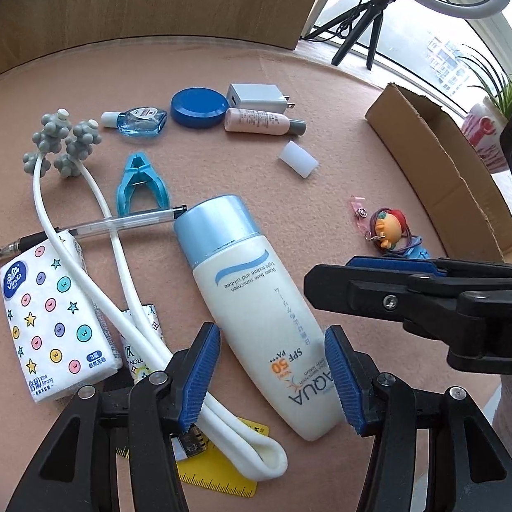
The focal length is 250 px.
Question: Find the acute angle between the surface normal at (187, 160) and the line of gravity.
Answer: 0°

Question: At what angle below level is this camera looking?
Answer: 63°

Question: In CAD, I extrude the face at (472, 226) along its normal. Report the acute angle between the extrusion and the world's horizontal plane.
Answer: 4°

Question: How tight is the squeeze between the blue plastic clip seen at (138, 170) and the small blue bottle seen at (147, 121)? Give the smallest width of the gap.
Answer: 20mm

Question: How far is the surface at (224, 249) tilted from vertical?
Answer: 71°

